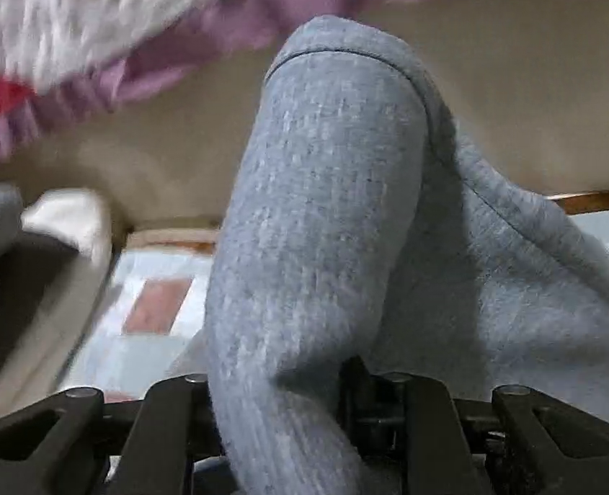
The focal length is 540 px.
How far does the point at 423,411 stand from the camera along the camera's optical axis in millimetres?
85

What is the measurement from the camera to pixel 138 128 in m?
0.450

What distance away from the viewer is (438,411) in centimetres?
8.5

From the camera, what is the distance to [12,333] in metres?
0.449

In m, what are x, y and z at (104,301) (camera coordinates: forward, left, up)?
(0.541, 0.214, -0.059)

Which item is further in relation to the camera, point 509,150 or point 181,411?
point 509,150

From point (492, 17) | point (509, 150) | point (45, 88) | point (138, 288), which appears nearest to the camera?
point (492, 17)

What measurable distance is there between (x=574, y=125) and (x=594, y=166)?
3.9 cm

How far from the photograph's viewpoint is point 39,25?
354mm

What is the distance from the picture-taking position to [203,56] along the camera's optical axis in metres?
0.340

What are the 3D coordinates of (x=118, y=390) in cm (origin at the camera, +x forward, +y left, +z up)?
(44.5, 16.6, -12.9)

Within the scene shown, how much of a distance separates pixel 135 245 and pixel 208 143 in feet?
0.652

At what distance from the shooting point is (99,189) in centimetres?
55.7

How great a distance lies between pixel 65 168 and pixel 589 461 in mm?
575

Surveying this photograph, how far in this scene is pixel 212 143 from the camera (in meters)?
0.436

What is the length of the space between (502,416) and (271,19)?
28.1 cm

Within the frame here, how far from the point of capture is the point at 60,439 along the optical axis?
0.073m

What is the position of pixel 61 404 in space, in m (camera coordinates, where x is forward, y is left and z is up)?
(0.086, 0.043, -0.028)

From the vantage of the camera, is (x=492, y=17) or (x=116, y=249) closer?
(x=492, y=17)

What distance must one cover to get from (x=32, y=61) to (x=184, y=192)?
7.64 inches

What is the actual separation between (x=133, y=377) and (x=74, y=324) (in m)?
0.110

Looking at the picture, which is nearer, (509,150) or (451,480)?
(451,480)

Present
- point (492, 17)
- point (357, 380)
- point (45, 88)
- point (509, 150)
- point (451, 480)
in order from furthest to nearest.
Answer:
1. point (45, 88)
2. point (509, 150)
3. point (492, 17)
4. point (357, 380)
5. point (451, 480)
